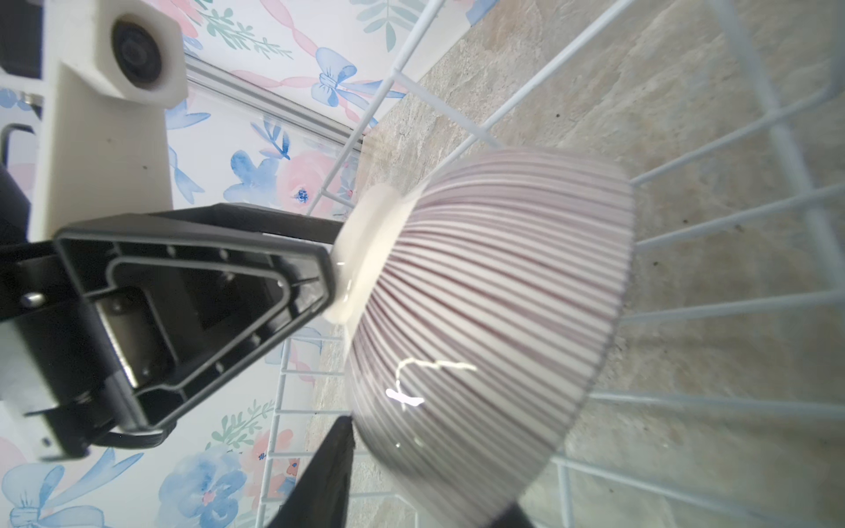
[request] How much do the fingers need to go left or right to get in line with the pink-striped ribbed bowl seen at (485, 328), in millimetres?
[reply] Right 16 mm
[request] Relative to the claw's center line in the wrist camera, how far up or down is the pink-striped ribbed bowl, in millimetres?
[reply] Up 53 mm
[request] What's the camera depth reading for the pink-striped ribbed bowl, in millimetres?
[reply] 54 mm
